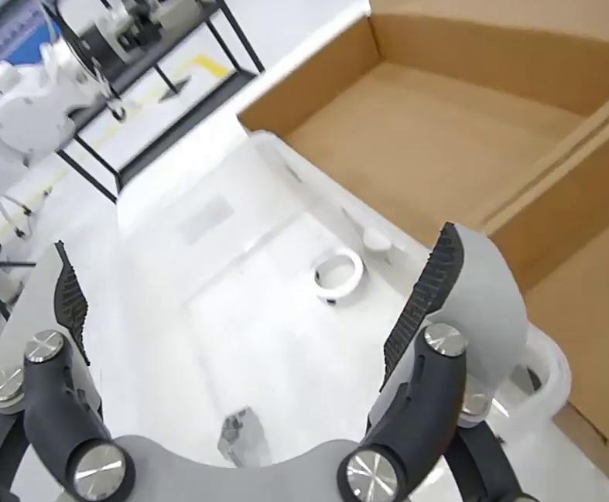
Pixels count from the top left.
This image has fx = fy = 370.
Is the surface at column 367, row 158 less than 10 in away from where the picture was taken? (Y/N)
N

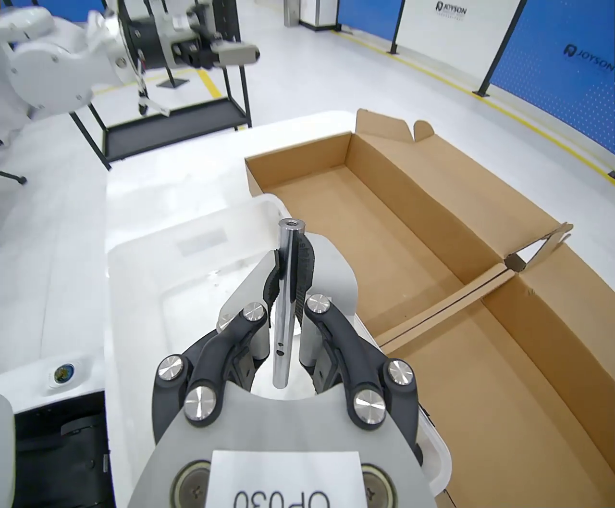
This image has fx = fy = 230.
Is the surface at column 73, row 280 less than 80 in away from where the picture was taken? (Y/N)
Y

